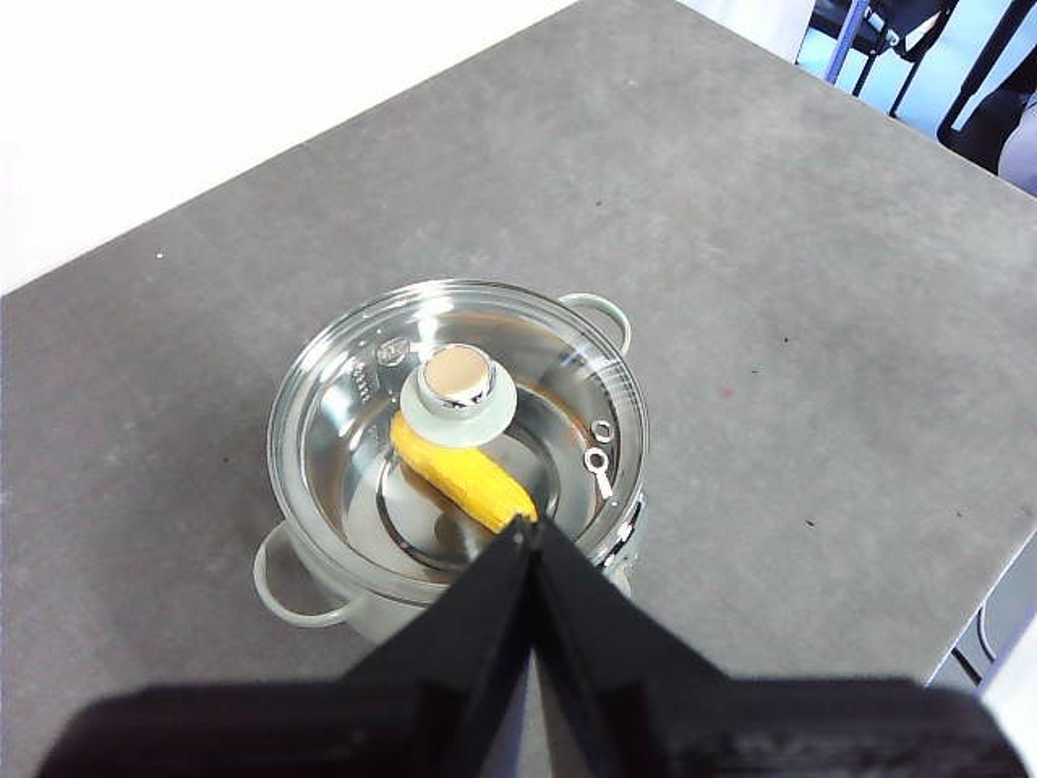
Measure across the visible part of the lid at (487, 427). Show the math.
Physical span ≈ 24.3 cm
Endpoints: (273, 479), (638, 391)
Span in the image = √((638 - 273)² + (479 - 391)²) = 375 px
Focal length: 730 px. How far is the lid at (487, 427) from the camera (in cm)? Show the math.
Depth = focal length × physical span / span in the image = 730 × 24.3 / 375 = 47.3 cm
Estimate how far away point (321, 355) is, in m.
0.50
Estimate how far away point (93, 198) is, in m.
0.69
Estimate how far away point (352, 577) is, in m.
0.42
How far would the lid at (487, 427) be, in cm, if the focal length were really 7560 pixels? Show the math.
Depth = focal length × physical span / span in the image = 7560 × 24.3 / 375 = 489.9 cm
